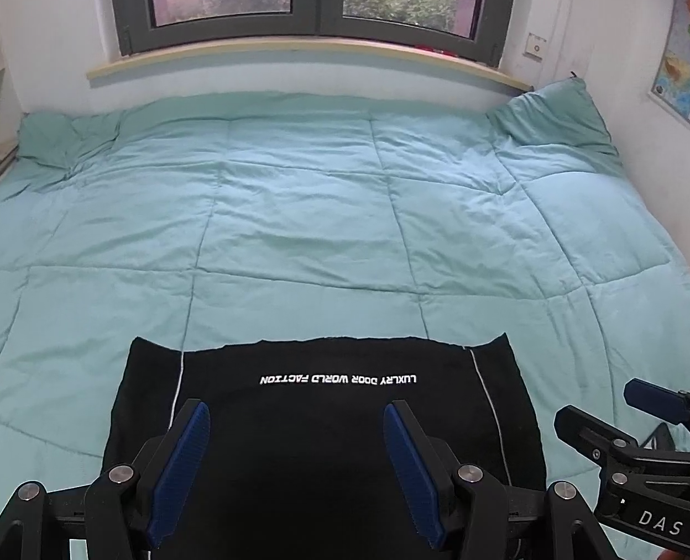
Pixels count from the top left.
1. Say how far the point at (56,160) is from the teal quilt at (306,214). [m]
0.85 meters
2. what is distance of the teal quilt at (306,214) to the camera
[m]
0.66 meters
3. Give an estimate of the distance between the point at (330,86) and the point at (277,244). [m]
0.62 meters
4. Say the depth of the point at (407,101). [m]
0.95 meters
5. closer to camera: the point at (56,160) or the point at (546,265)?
the point at (546,265)
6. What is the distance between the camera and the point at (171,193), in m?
0.65 meters
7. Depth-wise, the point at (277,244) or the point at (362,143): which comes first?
the point at (277,244)
